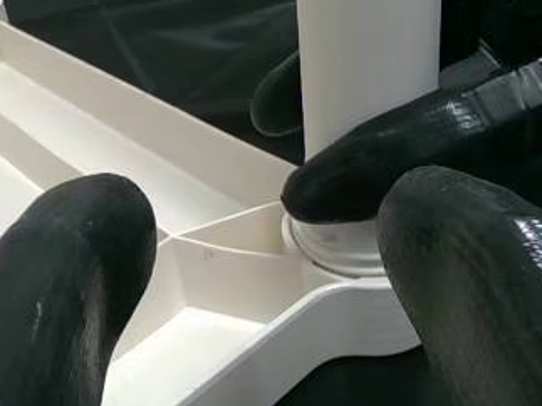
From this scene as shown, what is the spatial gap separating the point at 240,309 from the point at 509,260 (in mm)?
149

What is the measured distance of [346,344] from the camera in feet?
0.672

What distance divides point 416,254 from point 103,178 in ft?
0.144

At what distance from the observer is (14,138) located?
0.293 m

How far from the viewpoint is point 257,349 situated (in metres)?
0.178

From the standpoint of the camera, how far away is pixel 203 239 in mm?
211

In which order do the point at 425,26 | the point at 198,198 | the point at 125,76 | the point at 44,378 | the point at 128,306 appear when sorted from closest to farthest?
the point at 44,378, the point at 128,306, the point at 425,26, the point at 198,198, the point at 125,76

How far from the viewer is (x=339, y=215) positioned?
0.182 m

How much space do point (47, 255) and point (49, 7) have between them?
432 millimetres

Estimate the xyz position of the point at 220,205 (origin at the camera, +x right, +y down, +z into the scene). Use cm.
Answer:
(-2.0, 0.1, 25.9)

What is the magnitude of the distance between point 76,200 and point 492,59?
148mm

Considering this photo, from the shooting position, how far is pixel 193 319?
217mm

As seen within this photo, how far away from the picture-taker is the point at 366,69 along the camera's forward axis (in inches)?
6.76

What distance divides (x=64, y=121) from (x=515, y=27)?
0.213 m

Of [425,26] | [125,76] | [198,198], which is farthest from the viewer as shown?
[125,76]

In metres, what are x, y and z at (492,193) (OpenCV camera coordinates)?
(0.026, -0.001, 0.083)

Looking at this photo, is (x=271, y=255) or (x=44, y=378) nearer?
(x=44, y=378)

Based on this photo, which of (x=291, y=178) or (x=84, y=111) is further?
(x=84, y=111)

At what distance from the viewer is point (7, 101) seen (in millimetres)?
339

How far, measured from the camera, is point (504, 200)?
0.081 m

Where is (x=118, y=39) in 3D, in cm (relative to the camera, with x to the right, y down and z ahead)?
(-9.4, -10.1, 41.0)

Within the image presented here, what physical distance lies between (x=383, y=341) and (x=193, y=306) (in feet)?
0.195
